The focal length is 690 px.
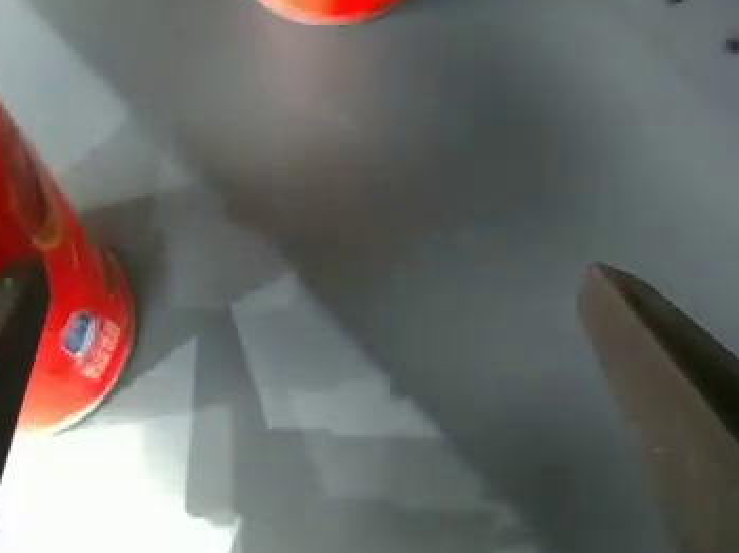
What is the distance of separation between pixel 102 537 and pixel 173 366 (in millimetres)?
59

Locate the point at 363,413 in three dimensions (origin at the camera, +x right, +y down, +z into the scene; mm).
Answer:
(-3, 45, 227)

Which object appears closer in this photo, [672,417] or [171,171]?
[672,417]

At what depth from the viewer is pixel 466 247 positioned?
0.787 ft

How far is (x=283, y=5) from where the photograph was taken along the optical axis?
9.38 inches

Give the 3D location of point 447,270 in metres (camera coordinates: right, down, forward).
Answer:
(0.025, -0.002, 0.239)

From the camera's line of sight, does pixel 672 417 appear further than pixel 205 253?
No

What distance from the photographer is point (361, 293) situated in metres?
0.236

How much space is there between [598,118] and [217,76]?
0.133m

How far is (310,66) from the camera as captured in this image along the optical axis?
24.6 centimetres

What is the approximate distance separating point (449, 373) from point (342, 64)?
114 mm

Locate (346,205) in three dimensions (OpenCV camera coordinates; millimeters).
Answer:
(-9, -25, 240)

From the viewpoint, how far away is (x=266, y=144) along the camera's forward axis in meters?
0.241

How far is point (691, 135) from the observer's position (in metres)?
0.248

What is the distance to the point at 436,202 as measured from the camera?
0.242 m

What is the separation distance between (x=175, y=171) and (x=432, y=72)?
97mm

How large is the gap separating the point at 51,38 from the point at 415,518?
20.8 cm

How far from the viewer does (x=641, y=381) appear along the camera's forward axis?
10.8cm

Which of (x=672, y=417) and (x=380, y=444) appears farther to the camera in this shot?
(x=380, y=444)

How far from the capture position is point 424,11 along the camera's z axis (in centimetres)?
25.3

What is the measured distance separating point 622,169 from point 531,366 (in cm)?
7.4
